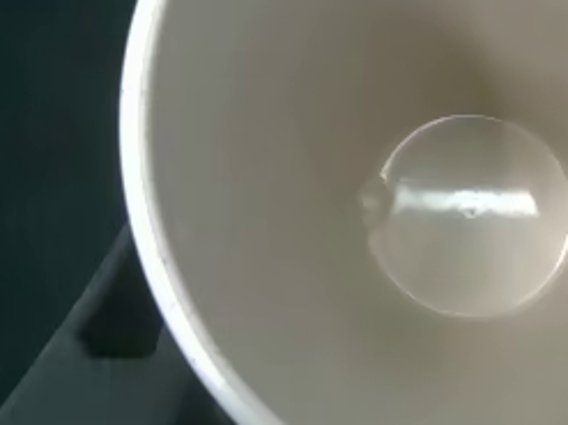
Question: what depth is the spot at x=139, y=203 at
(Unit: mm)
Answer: 71 mm.

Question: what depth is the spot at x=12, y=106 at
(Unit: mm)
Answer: 210 mm.

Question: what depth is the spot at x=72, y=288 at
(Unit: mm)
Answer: 205 mm.

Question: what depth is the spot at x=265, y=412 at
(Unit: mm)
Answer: 66 mm.

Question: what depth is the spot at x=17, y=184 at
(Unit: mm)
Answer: 208 mm.

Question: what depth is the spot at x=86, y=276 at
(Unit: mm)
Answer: 205 mm.

